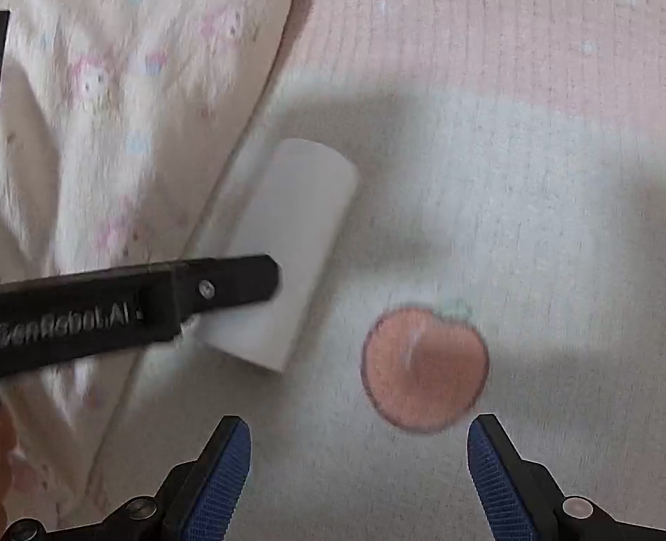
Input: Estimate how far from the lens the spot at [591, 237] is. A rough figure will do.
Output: 17 cm
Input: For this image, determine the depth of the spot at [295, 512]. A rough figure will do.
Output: 17 cm
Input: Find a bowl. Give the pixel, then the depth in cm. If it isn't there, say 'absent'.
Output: absent
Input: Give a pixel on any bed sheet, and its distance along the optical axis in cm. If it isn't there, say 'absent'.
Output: [600, 271], 16 cm
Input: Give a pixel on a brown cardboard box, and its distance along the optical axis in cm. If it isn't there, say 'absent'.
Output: absent
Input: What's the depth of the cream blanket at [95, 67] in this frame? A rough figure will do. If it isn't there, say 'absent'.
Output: 21 cm
